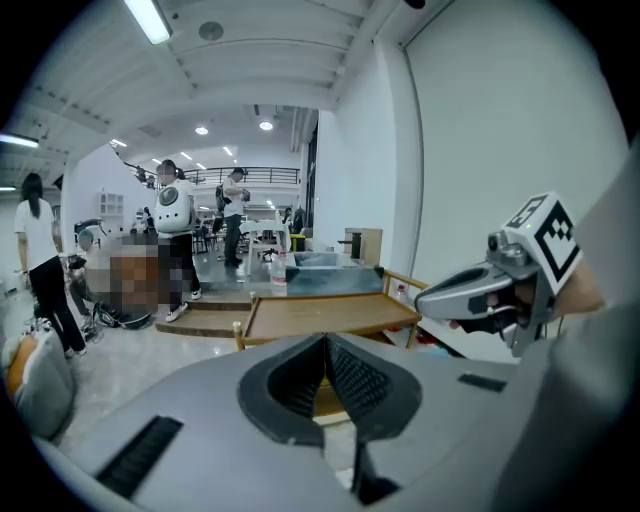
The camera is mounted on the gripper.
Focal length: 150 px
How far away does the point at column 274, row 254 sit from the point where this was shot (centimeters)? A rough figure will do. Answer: about 347 cm
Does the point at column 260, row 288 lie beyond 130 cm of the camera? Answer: yep
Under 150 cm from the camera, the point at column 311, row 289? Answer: yep
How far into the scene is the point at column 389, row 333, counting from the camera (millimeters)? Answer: about 786 mm
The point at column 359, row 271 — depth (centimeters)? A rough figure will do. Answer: about 74 cm
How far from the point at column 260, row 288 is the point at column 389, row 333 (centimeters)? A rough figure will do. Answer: about 158 cm
